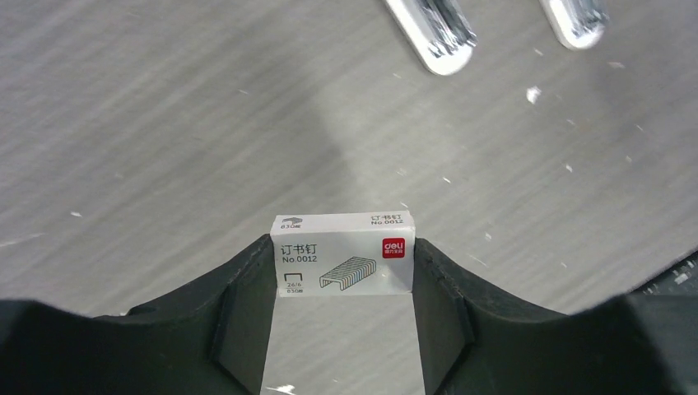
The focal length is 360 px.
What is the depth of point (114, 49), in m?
0.20
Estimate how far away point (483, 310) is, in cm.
6.8
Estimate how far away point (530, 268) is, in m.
0.28
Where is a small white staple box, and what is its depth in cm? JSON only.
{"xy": [342, 253], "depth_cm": 13.3}
